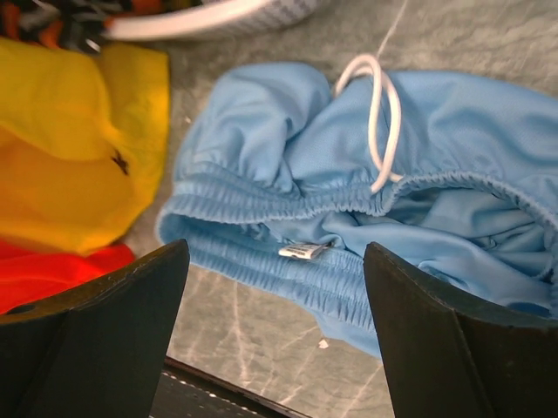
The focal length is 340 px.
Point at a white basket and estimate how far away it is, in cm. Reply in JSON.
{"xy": [225, 17], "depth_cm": 21.2}
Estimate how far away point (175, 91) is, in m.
0.337
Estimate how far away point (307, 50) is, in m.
0.280
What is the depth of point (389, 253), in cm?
12.4
